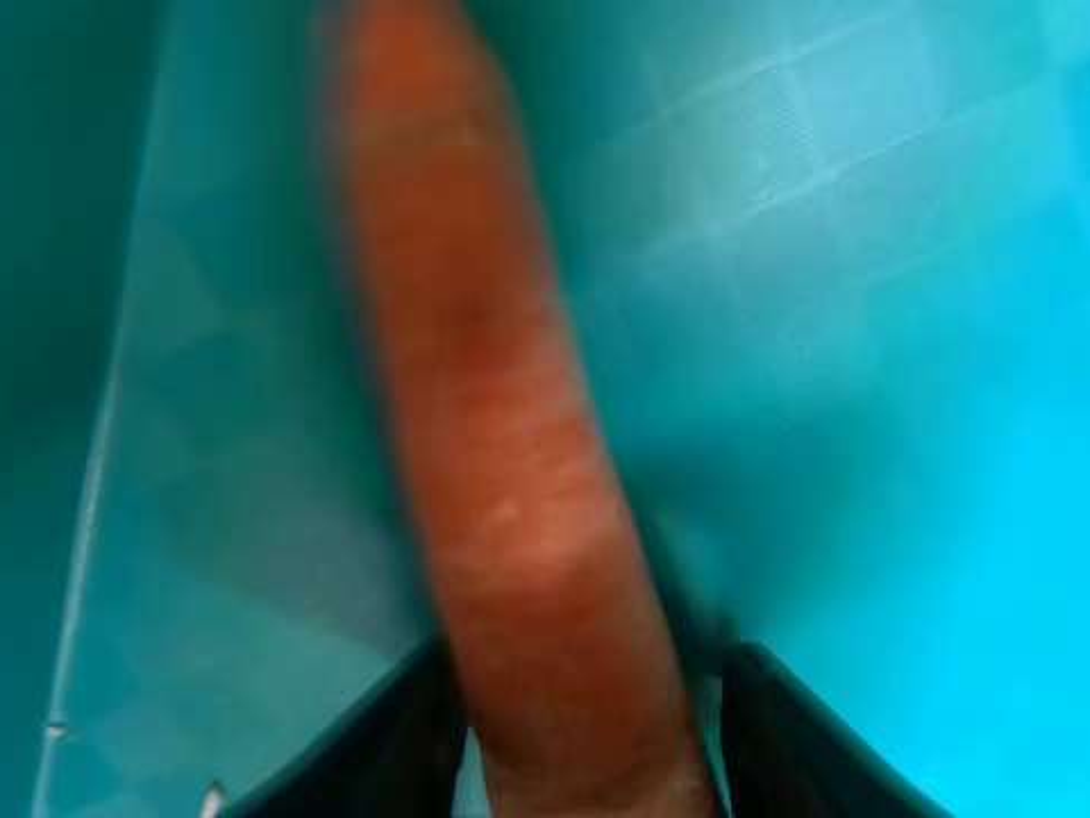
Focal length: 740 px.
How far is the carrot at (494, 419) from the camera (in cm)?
8.1
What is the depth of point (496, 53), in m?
0.071
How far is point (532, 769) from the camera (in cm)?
8.1
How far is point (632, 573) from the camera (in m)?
0.082
